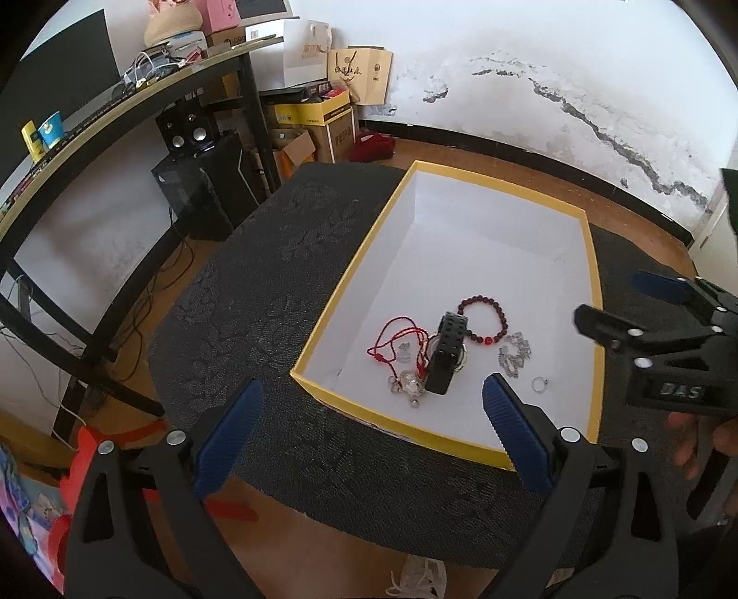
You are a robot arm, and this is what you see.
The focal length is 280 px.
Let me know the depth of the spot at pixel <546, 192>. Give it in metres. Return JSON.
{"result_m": 1.21}
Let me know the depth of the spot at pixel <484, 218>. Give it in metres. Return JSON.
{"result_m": 0.37}
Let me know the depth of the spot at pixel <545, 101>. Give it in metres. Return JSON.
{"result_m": 0.98}
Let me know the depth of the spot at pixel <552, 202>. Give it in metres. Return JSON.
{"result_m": 0.29}
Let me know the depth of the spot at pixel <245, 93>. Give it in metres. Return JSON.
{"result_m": 0.64}
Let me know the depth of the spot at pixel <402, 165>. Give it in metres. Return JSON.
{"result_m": 1.35}
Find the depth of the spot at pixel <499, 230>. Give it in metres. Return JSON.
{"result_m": 0.37}
